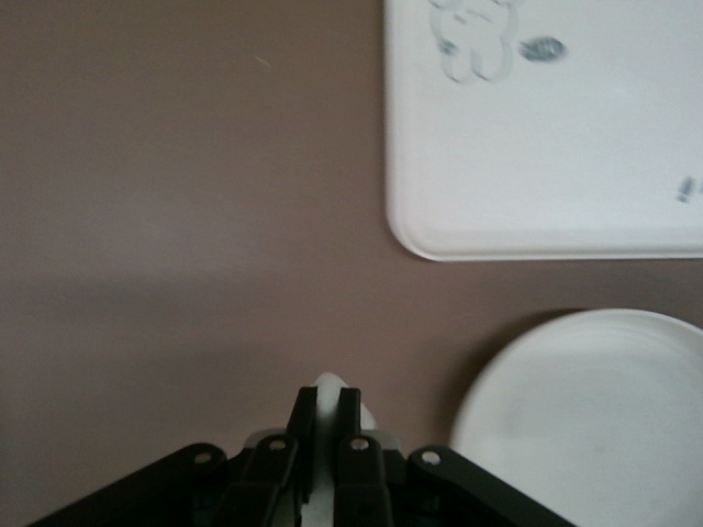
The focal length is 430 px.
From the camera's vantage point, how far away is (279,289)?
29.3 cm

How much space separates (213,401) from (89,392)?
0.093 meters

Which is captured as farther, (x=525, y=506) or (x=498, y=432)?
(x=498, y=432)

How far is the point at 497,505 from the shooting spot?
0.308 feet

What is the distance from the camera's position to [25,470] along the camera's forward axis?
0.311 meters

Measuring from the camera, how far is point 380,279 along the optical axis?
0.945 ft

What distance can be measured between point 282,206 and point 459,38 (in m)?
0.161

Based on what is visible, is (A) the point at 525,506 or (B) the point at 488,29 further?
(B) the point at 488,29

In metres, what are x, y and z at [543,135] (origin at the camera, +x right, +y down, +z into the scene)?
(0.122, -0.086, 0.274)

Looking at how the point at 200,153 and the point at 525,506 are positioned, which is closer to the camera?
the point at 525,506

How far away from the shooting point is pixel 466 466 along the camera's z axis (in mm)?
110

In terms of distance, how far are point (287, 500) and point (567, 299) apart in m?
0.239

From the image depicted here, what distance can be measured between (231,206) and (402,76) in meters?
0.145

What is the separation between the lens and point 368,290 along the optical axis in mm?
289

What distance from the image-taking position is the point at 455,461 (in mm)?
111

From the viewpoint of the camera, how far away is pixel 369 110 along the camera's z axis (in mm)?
285

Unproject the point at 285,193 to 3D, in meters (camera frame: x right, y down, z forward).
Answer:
(-0.048, -0.051, 0.291)
